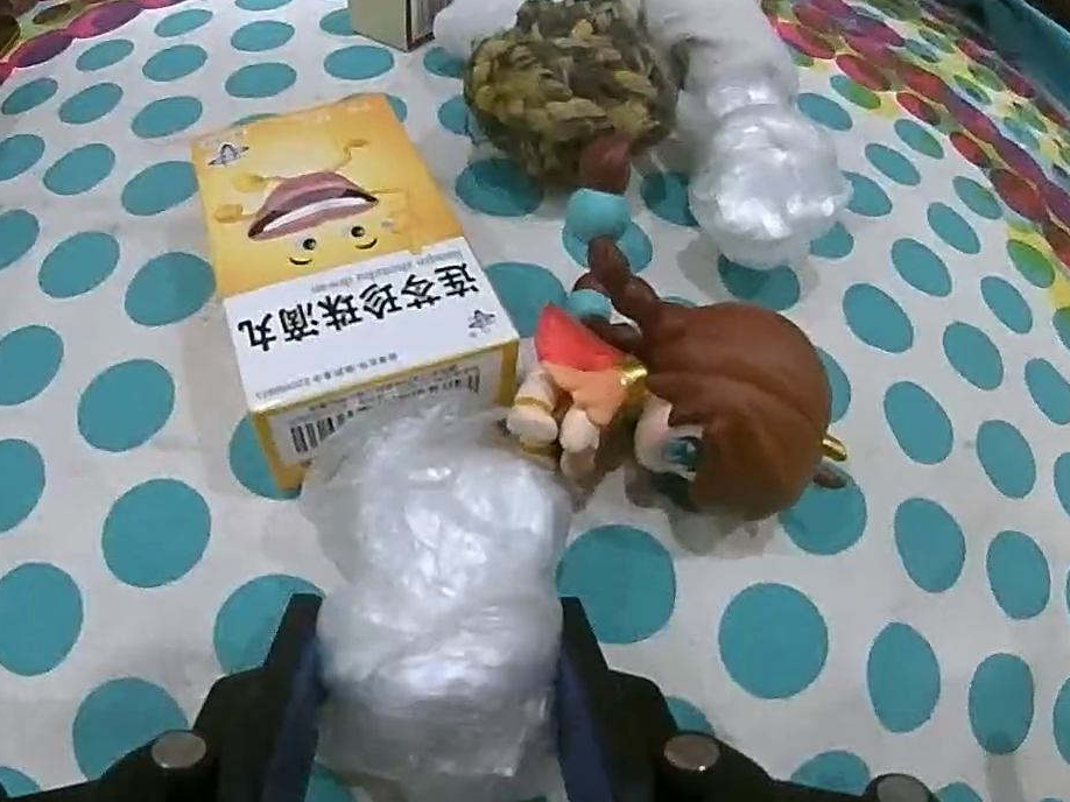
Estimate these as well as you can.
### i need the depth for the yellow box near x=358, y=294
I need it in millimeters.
approx. 133 millimeters

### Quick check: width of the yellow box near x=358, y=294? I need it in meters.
approx. 0.05 meters

